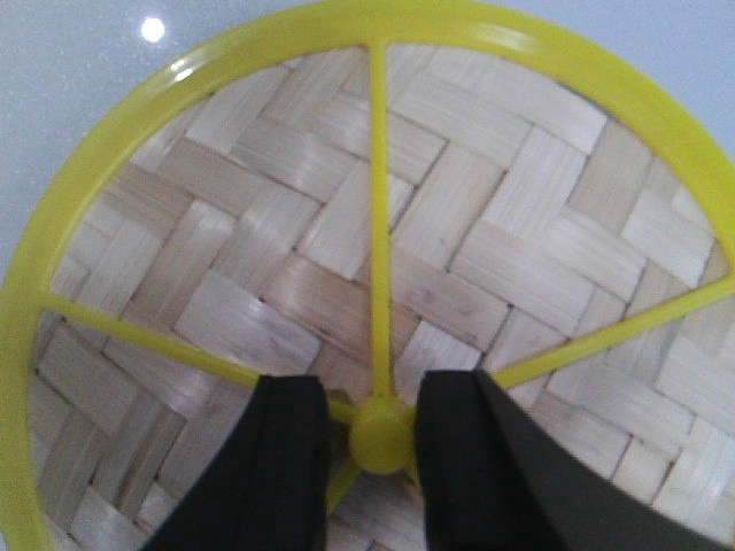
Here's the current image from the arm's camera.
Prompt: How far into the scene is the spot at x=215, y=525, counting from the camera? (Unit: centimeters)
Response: The camera is 7.3 cm from the spot at x=215, y=525.

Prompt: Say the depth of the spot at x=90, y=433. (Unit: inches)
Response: I'd say 5.8 in.

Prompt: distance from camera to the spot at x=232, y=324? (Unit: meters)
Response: The spot at x=232, y=324 sits about 0.137 m away.

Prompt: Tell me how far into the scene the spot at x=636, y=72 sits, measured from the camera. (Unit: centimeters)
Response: I'd say 15.0 cm.

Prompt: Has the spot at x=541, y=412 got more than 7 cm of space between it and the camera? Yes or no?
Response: Yes

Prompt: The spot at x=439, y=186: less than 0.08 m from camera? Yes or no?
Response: No

